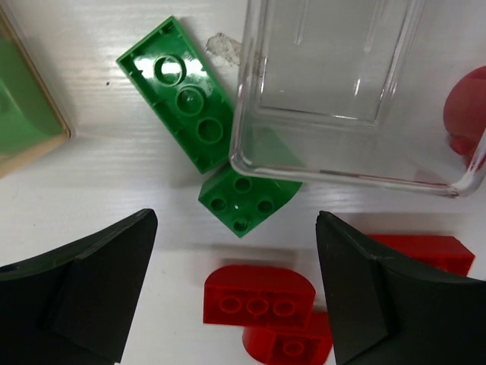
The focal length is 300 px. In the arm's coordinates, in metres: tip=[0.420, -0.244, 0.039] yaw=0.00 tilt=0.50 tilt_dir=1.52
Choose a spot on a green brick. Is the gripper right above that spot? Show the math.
Green brick: at (164, 66)
Going straight down, the gripper lands at: (231, 216)
Gap right in the picture: about -0.028 m
Gap up in the picture: about 0.070 m
Picture right, in the arm's axes = (cos(yaw), sin(yaw)) = (cos(0.00), sin(0.00)) = (1.000, 0.000)
Picture up, in the arm's axes = (-sin(yaw), cos(yaw)) = (0.000, 1.000)
Move = gap right * picture right + gap up * picture up = -0.028 * (1.000, 0.000) + 0.070 * (0.000, 1.000) = (-0.028, 0.070) m
New position = tip + move = (0.420, -0.244) + (-0.028, 0.070) = (0.392, -0.174) m
Distance to move = sqrt((-0.028)^2 + 0.070^2) = 0.075 m
Lined up (within 0.02 m)? 0.075 >= 0.02, so no
